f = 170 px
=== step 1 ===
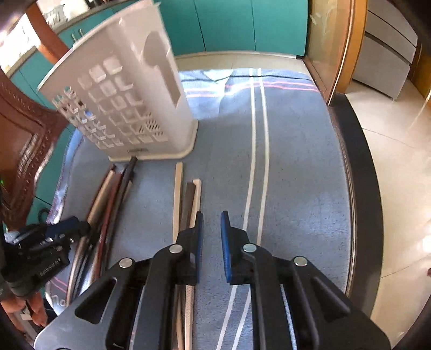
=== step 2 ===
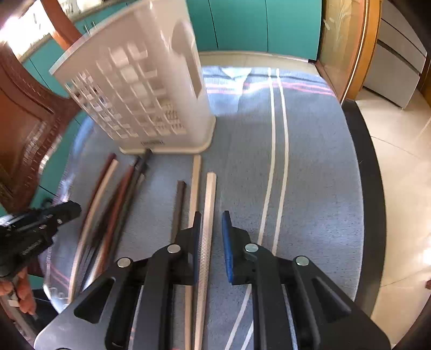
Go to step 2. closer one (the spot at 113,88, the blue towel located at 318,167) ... the spot at 113,88
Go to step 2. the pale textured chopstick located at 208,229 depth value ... 12.7 cm
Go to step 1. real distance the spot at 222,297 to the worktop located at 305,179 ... 12.4 cm
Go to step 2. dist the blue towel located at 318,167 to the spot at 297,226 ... 6.1 cm
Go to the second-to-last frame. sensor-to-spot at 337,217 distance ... 11.3 cm
